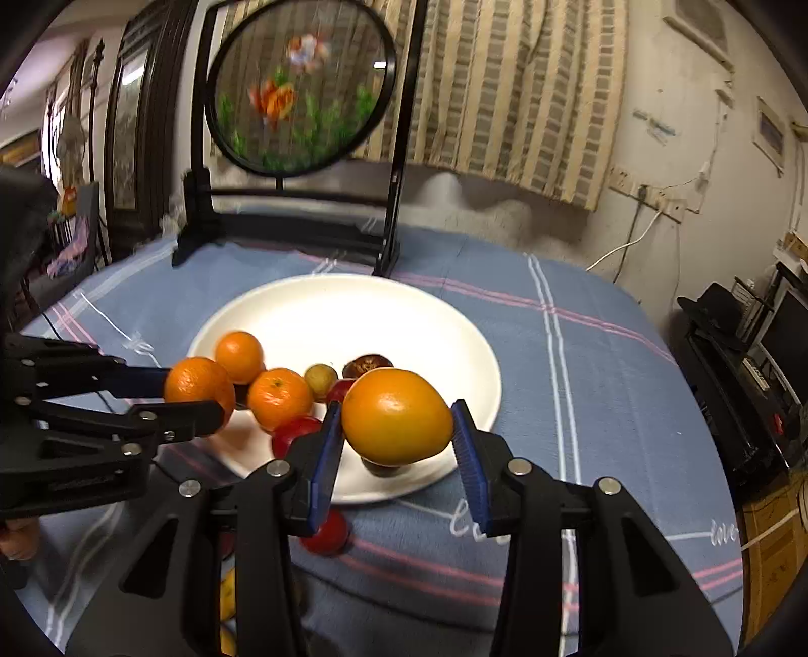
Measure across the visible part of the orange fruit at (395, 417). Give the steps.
Physical size: about 3.6 cm
Edges: (380, 368), (410, 463)
Size in pixels = sqrt((410 - 380)^2 + (463 - 368)^2) = 100 px
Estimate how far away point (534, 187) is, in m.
0.724
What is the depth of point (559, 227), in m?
0.895
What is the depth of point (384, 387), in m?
0.107
